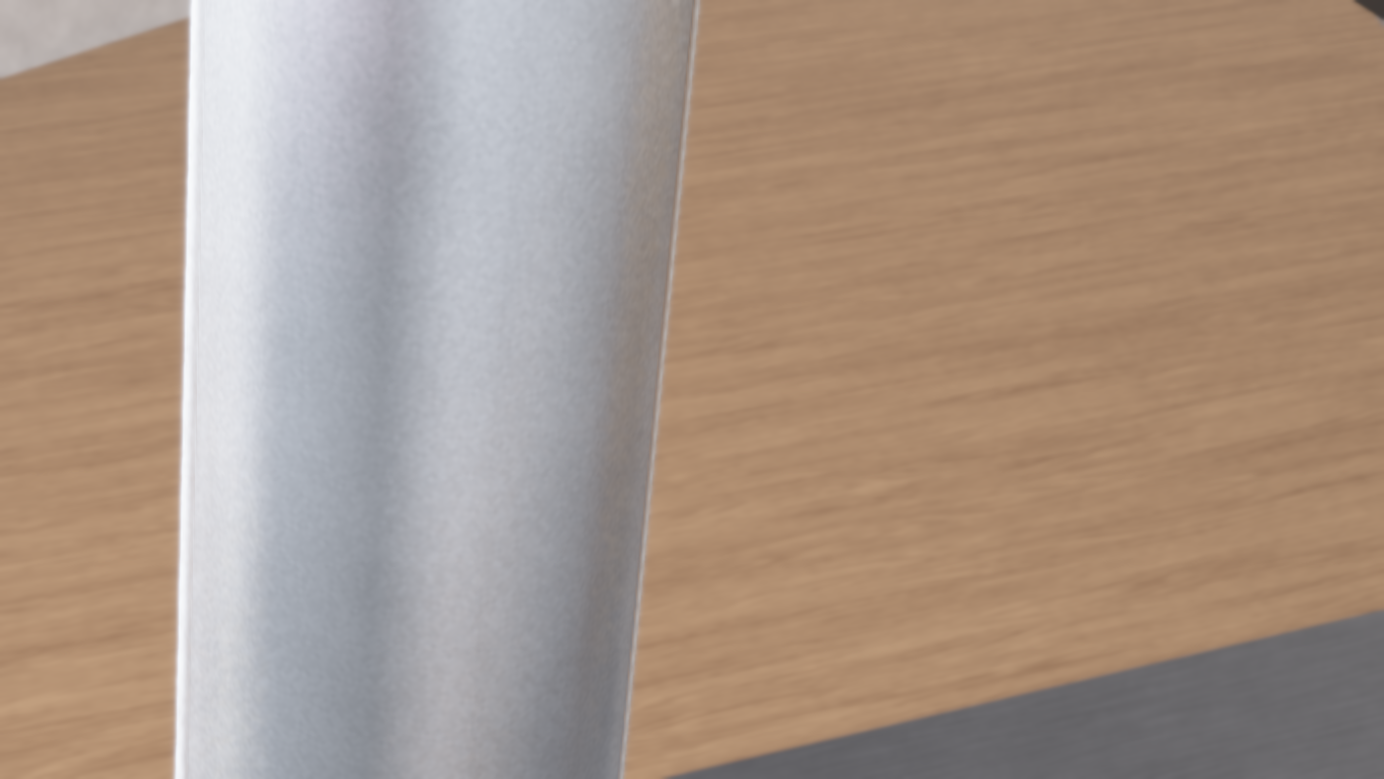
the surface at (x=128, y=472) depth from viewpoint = 2.30 m
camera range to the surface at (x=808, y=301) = 2.66 m
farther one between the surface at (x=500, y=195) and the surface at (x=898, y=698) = The surface at (x=898, y=698)
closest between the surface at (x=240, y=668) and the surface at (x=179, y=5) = The surface at (x=240, y=668)
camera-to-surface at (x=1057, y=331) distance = 2.56 m
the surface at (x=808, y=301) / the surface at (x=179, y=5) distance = 1.77 m
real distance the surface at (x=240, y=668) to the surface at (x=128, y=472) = 2.19 m
